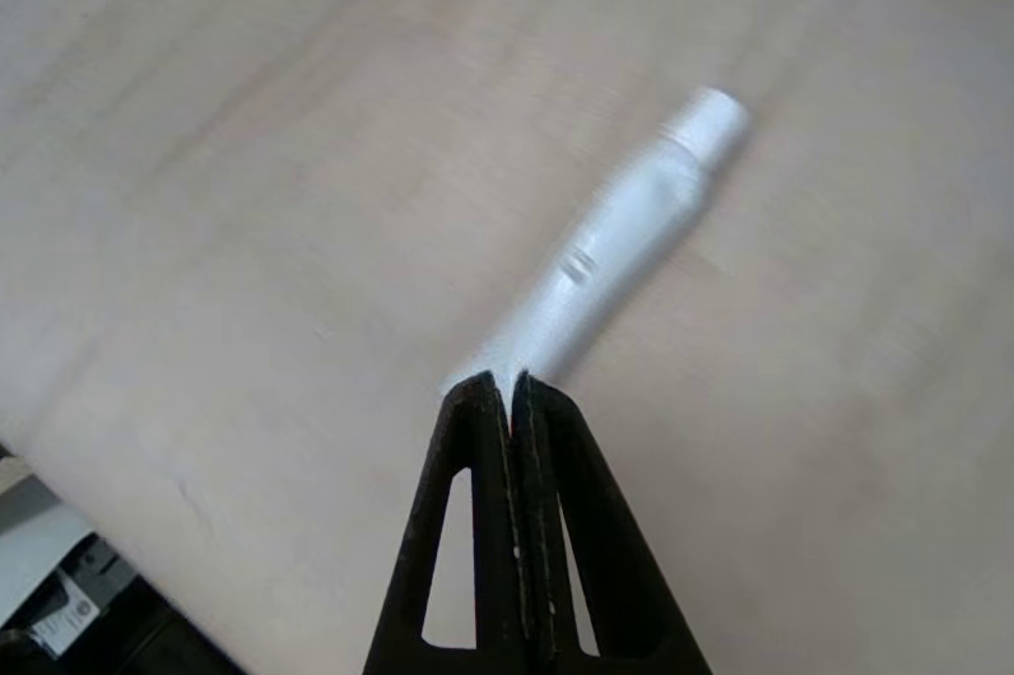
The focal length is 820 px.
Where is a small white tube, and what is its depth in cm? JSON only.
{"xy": [643, 213], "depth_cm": 14.7}
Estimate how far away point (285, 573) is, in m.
0.158
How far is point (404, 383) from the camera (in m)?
0.156
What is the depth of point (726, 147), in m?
0.148
